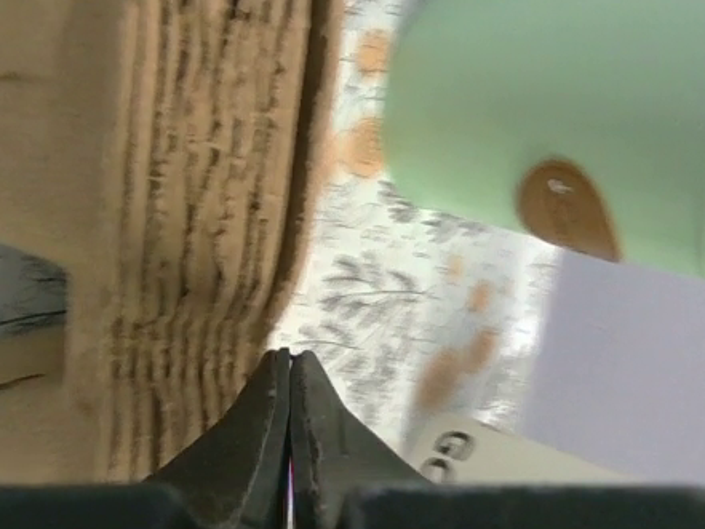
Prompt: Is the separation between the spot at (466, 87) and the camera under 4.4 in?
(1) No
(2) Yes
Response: 1

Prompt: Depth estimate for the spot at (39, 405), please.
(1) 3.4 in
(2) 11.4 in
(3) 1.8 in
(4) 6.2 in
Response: 4

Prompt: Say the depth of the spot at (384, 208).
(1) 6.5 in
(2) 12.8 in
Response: 2

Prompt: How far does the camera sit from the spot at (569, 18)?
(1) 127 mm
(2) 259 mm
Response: 2

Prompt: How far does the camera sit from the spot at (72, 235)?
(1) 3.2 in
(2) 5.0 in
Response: 2

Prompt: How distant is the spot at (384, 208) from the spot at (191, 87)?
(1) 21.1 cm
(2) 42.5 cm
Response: 1

